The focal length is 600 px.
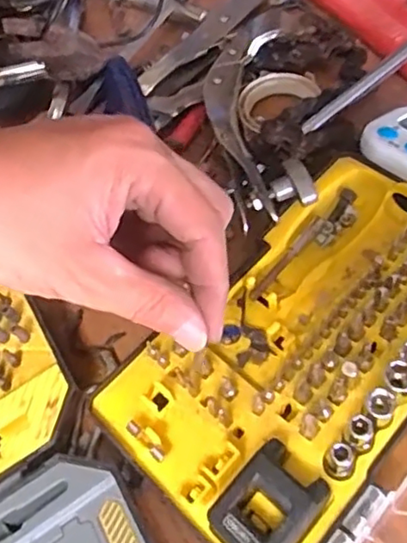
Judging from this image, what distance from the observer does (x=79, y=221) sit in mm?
205

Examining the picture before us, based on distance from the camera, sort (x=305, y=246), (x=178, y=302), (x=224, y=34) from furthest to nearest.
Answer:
(x=224, y=34) > (x=305, y=246) > (x=178, y=302)

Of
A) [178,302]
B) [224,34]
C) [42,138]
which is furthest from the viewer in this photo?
[224,34]

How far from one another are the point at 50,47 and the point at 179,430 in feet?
0.710

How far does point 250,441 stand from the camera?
0.850 feet

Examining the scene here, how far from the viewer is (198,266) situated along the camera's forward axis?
228 mm

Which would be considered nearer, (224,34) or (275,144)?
(275,144)

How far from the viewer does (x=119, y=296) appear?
0.709ft

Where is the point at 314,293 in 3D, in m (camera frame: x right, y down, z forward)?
(0.053, 0.010, 0.290)

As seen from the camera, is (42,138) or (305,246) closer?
(42,138)

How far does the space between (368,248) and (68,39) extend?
20.6 cm

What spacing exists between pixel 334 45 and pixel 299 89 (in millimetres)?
36

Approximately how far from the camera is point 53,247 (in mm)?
203

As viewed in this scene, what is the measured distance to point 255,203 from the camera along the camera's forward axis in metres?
0.306

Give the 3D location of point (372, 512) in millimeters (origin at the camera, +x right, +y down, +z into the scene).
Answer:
(62, 88, 237)

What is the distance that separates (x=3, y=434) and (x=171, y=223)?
0.132 meters

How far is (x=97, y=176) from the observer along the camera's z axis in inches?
7.97

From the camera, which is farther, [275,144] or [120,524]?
[275,144]

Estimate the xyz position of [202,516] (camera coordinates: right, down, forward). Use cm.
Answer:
(0.0, 9.1, 24.3)

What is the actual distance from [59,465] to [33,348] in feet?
0.198

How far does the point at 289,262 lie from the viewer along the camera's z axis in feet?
1.013

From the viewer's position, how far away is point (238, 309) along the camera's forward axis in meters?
0.294
